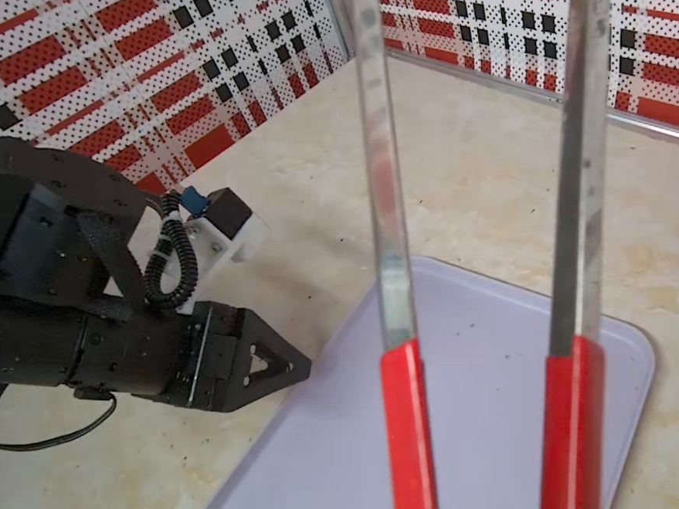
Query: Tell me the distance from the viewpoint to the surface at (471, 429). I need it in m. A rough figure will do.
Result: about 0.39 meters
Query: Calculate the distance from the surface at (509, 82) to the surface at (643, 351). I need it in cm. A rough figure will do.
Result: about 47 centimeters
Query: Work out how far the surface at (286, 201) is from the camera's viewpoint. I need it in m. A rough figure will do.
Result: about 0.67 meters
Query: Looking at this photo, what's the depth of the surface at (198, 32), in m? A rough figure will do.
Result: about 0.79 meters
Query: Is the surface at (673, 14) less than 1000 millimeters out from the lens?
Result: yes
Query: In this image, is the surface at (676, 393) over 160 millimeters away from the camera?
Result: yes
